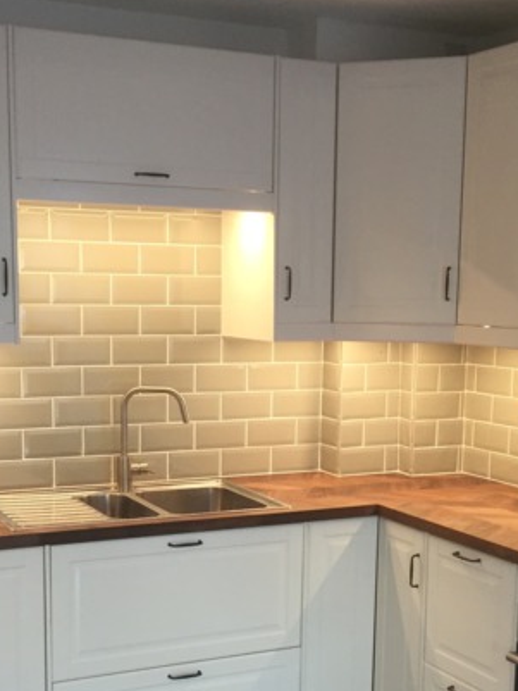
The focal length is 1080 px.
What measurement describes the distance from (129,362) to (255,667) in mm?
1085

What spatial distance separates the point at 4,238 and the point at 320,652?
1.57m

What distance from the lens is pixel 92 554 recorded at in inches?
118

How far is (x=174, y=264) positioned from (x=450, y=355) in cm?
105

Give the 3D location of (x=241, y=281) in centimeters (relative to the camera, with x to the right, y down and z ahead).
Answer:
(-6, -21, 364)

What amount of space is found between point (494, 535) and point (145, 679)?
1.09 meters

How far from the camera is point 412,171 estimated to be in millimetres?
3521

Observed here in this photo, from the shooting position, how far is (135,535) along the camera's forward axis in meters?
3.02

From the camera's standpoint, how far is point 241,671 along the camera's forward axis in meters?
3.22

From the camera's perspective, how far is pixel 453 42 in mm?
3900

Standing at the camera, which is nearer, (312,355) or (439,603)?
(439,603)

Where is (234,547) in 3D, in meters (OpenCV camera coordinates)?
(-0.07, 0.60, 3.18)

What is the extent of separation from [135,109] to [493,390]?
5.10ft

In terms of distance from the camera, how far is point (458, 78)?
136 inches

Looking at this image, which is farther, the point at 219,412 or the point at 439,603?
the point at 219,412

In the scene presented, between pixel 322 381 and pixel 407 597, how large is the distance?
94cm

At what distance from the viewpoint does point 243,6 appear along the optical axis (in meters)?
3.50

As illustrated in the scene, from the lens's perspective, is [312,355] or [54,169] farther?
[312,355]

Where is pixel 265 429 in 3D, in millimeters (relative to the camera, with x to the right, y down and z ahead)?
(24, 300, 3843)

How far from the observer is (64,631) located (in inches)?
117

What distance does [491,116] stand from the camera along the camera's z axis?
132 inches
